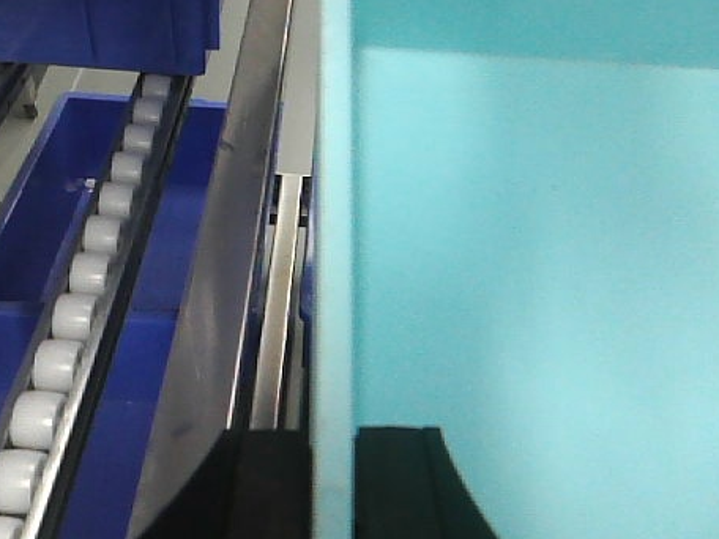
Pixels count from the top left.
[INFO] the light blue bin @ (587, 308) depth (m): 0.211
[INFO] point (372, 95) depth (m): 0.231
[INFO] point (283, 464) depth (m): 0.098
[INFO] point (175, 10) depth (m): 0.579
